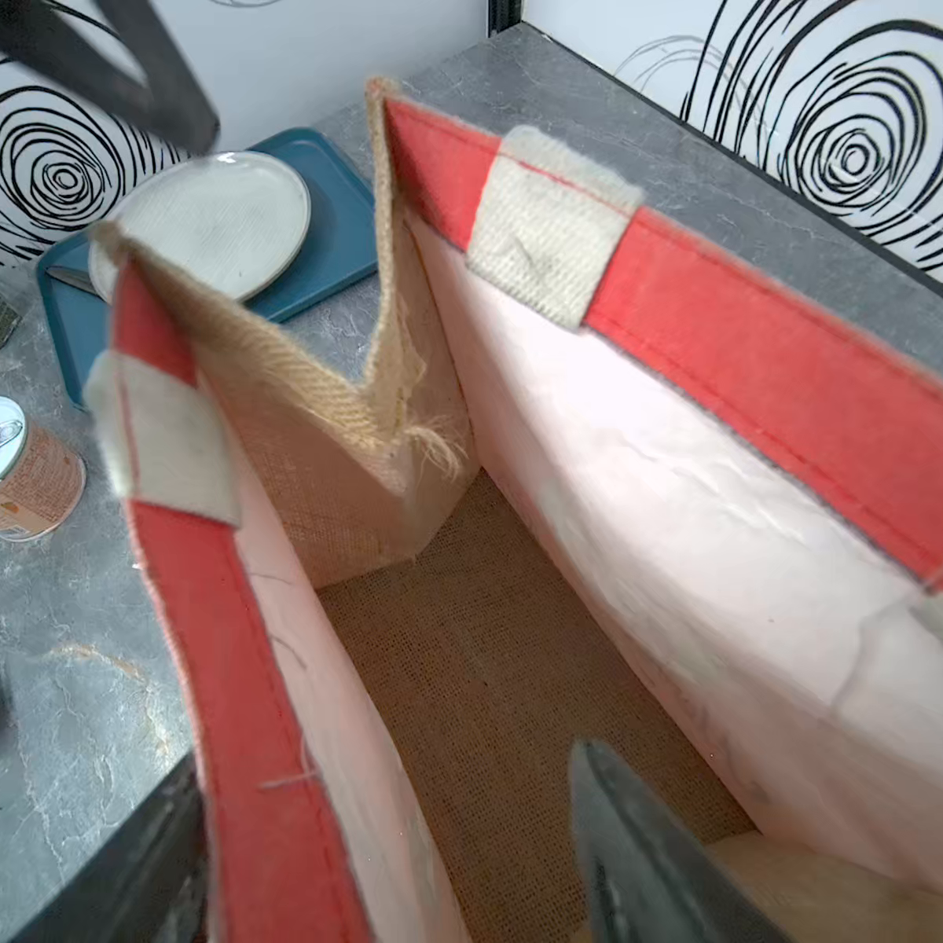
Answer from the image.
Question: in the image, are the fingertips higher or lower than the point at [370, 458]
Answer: lower

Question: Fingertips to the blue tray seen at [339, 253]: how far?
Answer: 437 millimeters

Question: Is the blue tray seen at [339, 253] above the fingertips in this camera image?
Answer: yes

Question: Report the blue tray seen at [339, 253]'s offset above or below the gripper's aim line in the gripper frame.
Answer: 39 millimeters up

